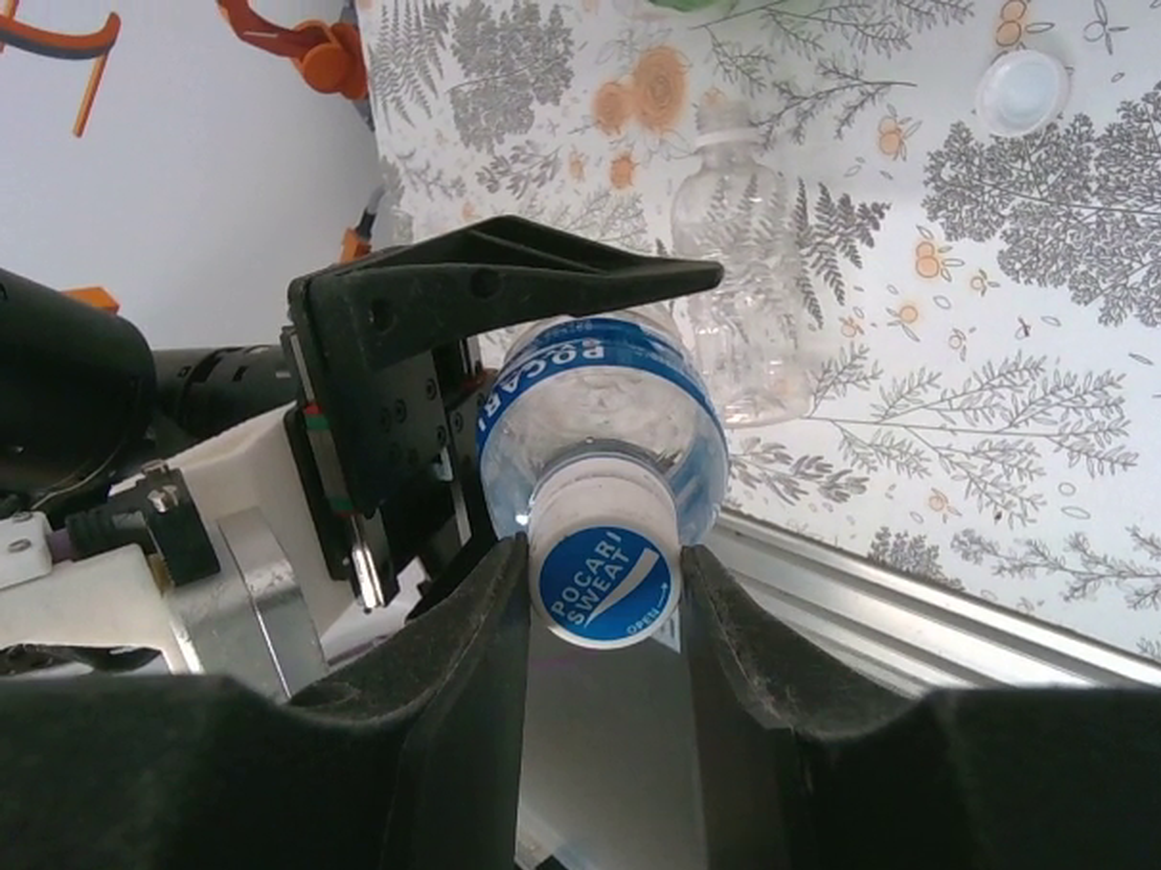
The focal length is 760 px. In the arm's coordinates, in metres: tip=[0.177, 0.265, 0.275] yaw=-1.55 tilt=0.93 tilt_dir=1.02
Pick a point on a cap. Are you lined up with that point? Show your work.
Cap: at (604, 587)
Where the gripper would land if it went straight down: (1095, 333)
Offset right in the image ≈ 0.009 m (measured parallel to the ground, though from here the point appears left of the landing spot)
Offset up in the image ≈ 0.000 m
Image right, in the arm's axes = (cos(yaw), sin(yaw)) = (cos(-1.55), sin(-1.55)) = (0.021, -1.000)
Image up, in the arm's axes = (-sin(yaw), cos(yaw)) = (1.000, 0.021)
Move = offset right × image right + offset up × image up = 0.009 × (0.021, -1.000) + 0.000 × (1.000, 0.021) = (0.000, -0.009) m
Target = tip + move = (0.177, 0.265) + (0.000, -0.009) = (0.177, 0.256) m
Distance to move = √(0.000² + (-0.009)²) = 0.009 m
Lined up (within 0.02 m)? 0.009 < 0.02, so yes
